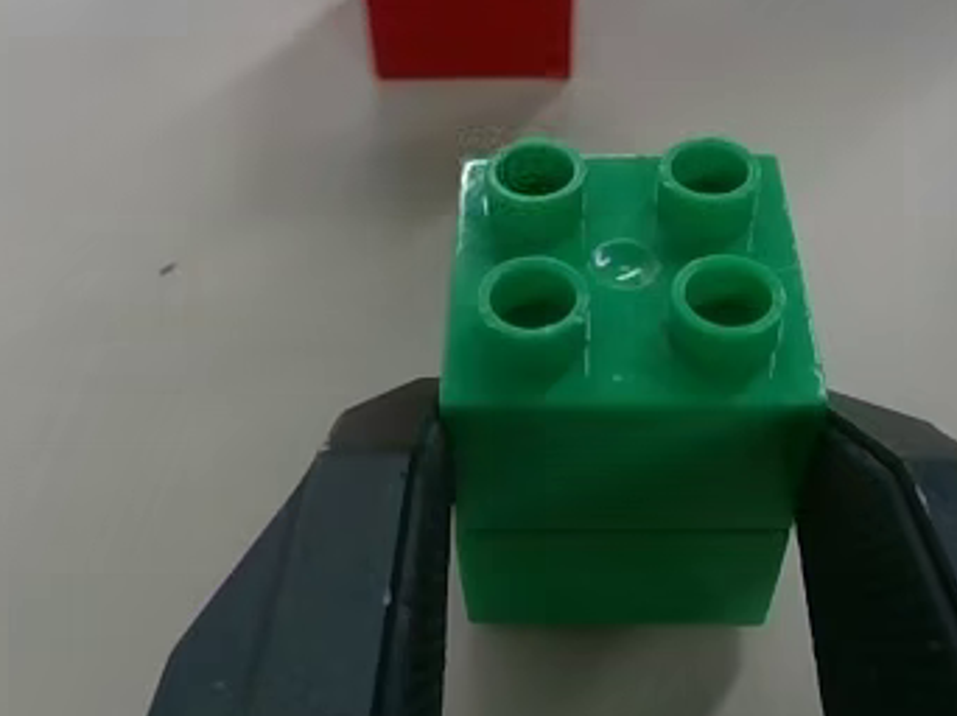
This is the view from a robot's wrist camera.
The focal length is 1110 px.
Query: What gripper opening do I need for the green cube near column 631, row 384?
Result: Roughly 3 cm.
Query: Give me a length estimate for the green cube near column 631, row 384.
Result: Looks like 5 cm.
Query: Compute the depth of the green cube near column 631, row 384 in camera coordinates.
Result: Depth: 9 cm.
